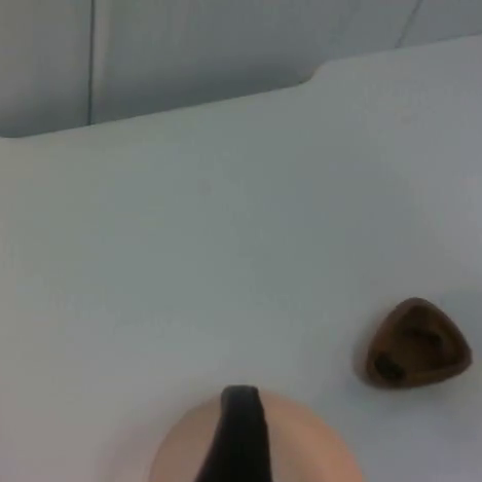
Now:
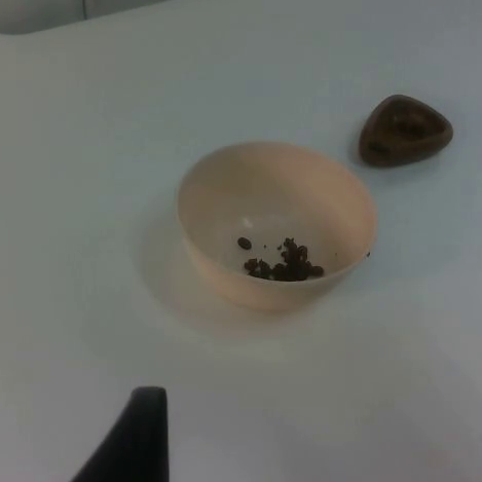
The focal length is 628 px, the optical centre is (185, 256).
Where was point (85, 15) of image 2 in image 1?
[89, 118]
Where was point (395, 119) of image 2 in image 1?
[412, 328]
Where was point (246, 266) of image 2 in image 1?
out of view
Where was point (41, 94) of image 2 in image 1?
[24, 234]
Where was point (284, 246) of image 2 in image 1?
out of view
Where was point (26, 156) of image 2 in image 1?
out of view
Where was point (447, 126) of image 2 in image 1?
[467, 355]
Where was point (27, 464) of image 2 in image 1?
out of view
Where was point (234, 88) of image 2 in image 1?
[241, 249]
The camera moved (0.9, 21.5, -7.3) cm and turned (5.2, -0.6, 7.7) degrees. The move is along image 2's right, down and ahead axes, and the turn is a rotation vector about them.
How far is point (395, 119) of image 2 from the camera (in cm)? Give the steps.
Match in image 1: (412, 328)
Lens distortion: small
Corrected for the turn = (412, 328) rotated by (-5.2, 0.6, -7.7) degrees = (434, 354)
Disparity in y = 354 − 119 = 235 px
Pixels from centre = 354 − 256 = 98 px
Depth = (focal length × move down − pixels from centre × move ahead) / disparity = (628 × 21.5 − 98 × (-7.3)) / 235 = (13502 − (-715.4)) / 235 = 14217.4 / 235 = 60.5 cm
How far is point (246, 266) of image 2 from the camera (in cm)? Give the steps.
Match in image 1: out of view, so can't triangulate
Depth ≈ 49.5 cm
